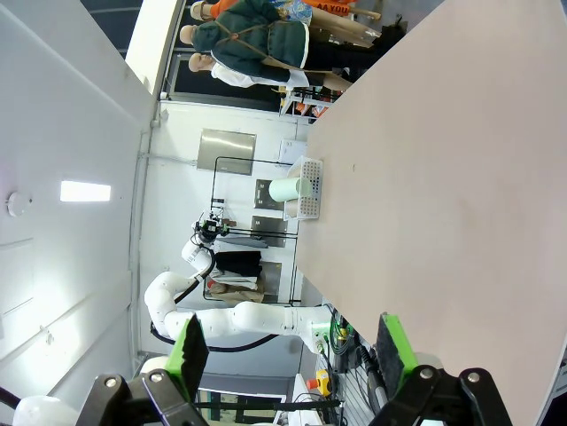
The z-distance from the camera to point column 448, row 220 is 0.39 m.
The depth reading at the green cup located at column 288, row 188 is 1.07 m.
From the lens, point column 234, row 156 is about 4.37 m away.
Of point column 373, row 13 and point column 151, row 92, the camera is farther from point column 151, row 92.
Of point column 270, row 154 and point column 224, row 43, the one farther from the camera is point column 270, row 154.
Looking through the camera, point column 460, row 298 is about 0.35 m away.
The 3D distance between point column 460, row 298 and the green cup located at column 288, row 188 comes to 0.78 m.
